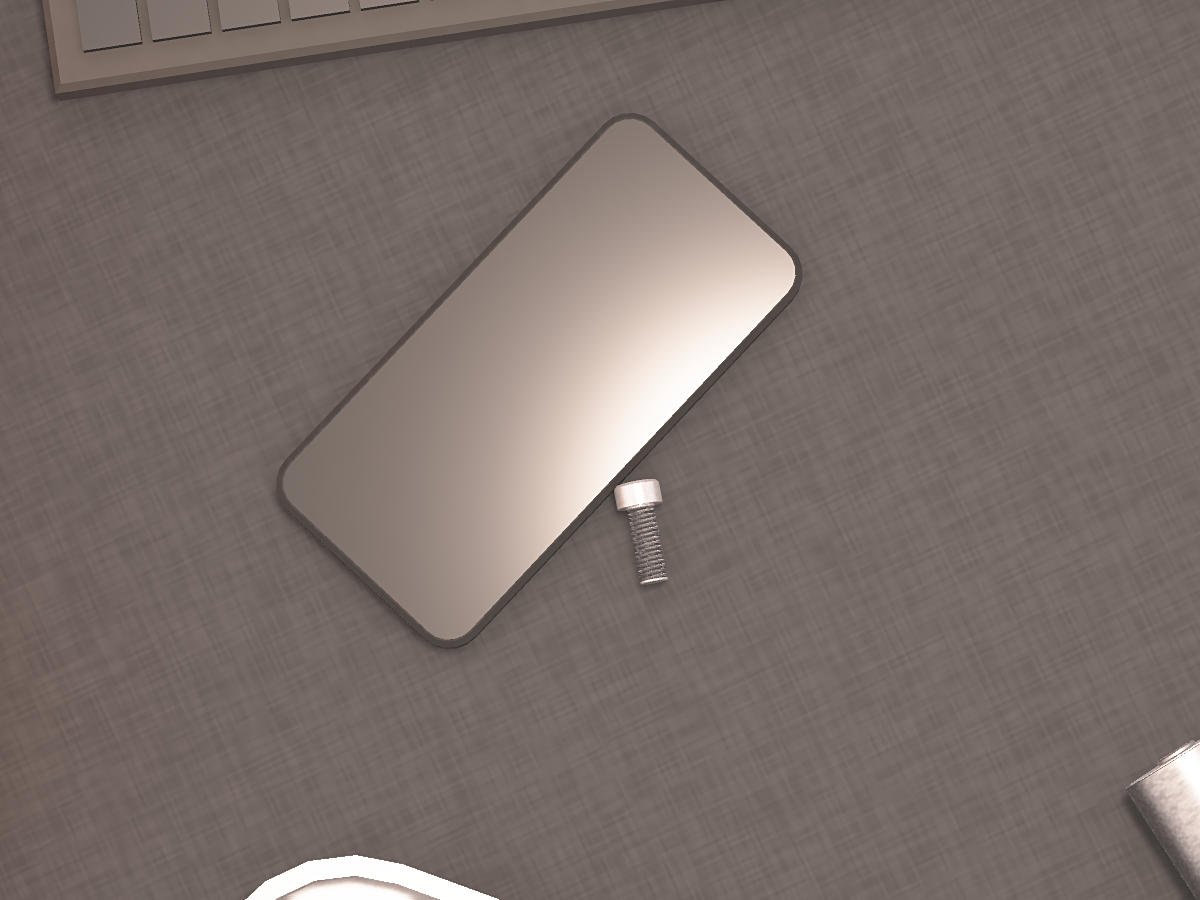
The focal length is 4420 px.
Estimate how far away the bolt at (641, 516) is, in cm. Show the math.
Actual span ≈ 2.7 cm
Edges: (635, 481), (653, 582)
Span in pixels = sqrt((653 - 635)^2 + (582 - 481)^2) = 103 px
Depth = focal length * actual span / span in pixels = 4420 * 2.7 / 103 = 115.9 cm
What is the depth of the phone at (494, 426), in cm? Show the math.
Actual span ≈ 14.5 cm
Edges: (356, 574), (722, 184)
Span in pixels = sqrt((722 - 356)^2 + (574 - 184)^2) = 535 px
Depth = focal length * actual span / span in pixels = 4420 * 14.5 / 535 = 119.8 cm
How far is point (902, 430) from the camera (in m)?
1.201
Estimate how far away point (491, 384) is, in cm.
119.5
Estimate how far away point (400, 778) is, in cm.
119.0
